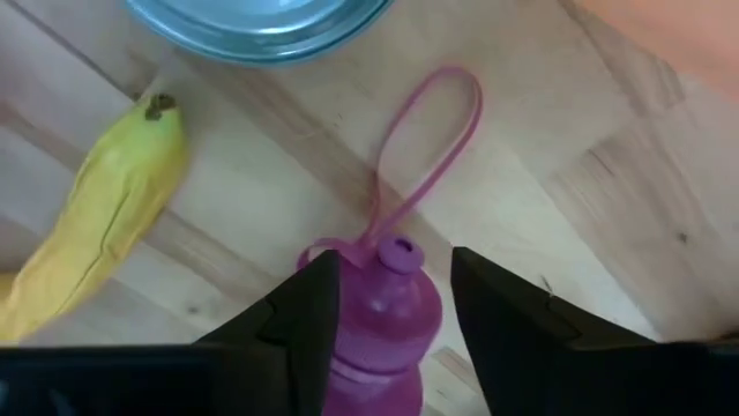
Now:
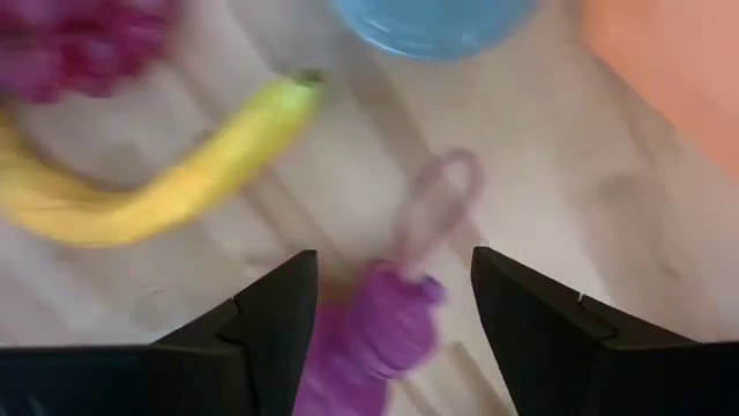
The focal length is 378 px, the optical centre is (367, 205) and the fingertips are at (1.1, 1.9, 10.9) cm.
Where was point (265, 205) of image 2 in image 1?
[179, 249]
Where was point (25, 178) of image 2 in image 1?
out of view
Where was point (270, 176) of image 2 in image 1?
[172, 218]
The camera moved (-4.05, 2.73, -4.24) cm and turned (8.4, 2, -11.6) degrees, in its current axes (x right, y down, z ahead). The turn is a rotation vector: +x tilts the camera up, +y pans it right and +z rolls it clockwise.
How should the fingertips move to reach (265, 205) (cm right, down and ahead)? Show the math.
Same point in image 1: (179, 249)
Lens distortion: small
Corrected for the turn = (179, 249) rotated by (-8.4, -2, 11.6) degrees = (147, 265)
Disparity in x = 147 - 265 = -118 px
Pixels from centre = 147 - 367 = -220 px
Depth = (focal length · move right - pixels from centre · move ahead) / disparity = (378 · (-4.05) - (-220) · (-4.24)) / (-118) = (-1530.9 - 932.8) / (-118) = -2463.7 / (-118) = 20.9 cm
Right of the camera = (x - centre x) · depth / focal length = (265 - 367) · 20.9 / 378 = -5.6 cm
Down from the camera = (y - centre y) · depth / focal length = (205 - 205) · 20.9 / 378 = 0.0 cm
Offset = (right, down, depth) - fingertips = (-5.6, 0.0, 20.9) - (1.1, 1.9, 10.9) = (-6.7, -1.9, 10.0) cm
Between the fingers? no
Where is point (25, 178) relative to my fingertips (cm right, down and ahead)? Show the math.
Same point in image 1: out of view, so can't triangulate
Depth by eye ≈ 18.7 cm
Right of the camera ≈ -17.1 cm
Down from the camera ≈ -1.3 cm
Offset = (right, down, depth) - fingertips = (-17.1, -1.3, 18.7) - (1.1, 1.9, 10.9) = (-18.2, -3.2, 7.8) cm
Between the fingers? no
